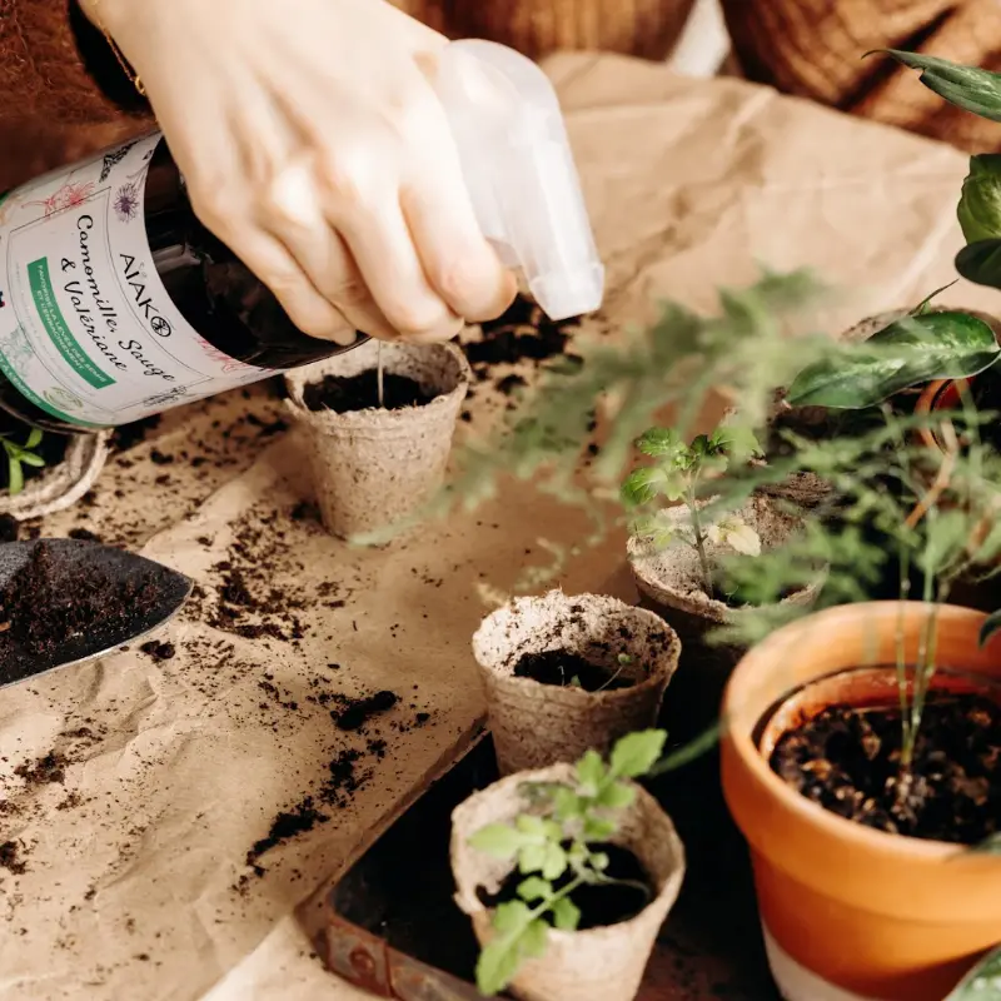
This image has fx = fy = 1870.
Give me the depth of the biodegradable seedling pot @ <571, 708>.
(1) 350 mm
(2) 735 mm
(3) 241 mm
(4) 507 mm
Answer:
(4) 507 mm
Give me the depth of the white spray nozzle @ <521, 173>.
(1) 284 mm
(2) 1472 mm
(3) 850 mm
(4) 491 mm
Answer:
(4) 491 mm
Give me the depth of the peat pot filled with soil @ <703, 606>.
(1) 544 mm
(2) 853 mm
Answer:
(1) 544 mm
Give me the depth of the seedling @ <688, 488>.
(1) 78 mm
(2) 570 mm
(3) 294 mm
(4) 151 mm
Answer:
(2) 570 mm
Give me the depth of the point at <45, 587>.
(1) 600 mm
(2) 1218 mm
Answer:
(1) 600 mm
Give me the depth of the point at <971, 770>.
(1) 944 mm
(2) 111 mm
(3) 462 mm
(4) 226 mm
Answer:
(3) 462 mm
